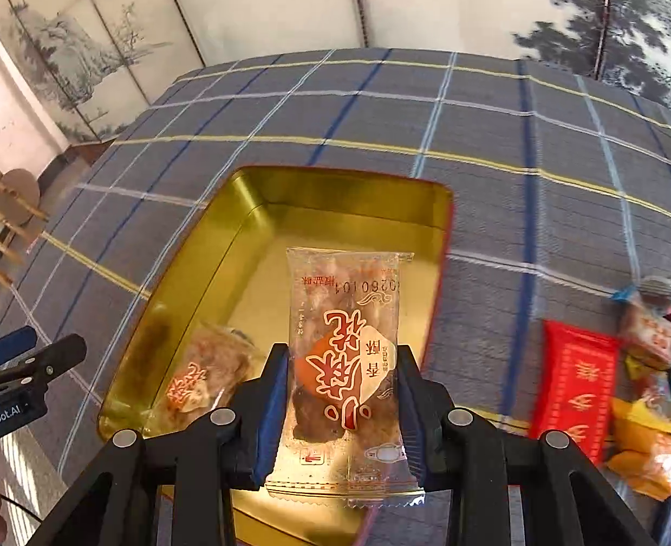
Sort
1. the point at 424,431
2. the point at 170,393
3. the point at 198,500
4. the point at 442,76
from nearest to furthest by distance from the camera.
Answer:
the point at 198,500
the point at 424,431
the point at 170,393
the point at 442,76

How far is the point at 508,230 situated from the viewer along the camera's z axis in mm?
233

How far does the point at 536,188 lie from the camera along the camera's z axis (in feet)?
0.812

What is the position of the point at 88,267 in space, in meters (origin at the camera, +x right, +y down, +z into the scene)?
(-0.293, -0.005, 0.315)

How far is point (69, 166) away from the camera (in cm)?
208.5

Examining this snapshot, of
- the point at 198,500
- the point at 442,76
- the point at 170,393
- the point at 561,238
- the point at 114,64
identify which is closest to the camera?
the point at 198,500

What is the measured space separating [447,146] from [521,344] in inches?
7.93

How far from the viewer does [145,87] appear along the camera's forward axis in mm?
995

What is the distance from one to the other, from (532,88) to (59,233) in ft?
2.332

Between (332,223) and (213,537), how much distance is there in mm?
242

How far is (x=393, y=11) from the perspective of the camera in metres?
0.515

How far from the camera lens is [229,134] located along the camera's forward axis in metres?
0.387

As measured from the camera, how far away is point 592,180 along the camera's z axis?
24.0cm

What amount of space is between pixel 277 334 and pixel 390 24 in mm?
661

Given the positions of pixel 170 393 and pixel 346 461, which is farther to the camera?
pixel 170 393

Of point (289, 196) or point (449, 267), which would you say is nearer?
point (449, 267)

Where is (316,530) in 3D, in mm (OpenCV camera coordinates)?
(-11, 151, 152)

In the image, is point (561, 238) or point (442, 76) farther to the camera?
point (442, 76)

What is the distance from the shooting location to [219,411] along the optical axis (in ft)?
0.257

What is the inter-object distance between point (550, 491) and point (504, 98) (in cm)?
41.3

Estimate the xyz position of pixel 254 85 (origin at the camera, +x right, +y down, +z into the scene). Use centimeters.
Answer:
(-13.1, -30.0, 46.3)

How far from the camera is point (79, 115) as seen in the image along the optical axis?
116.7 cm

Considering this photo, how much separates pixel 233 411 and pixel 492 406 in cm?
15.7
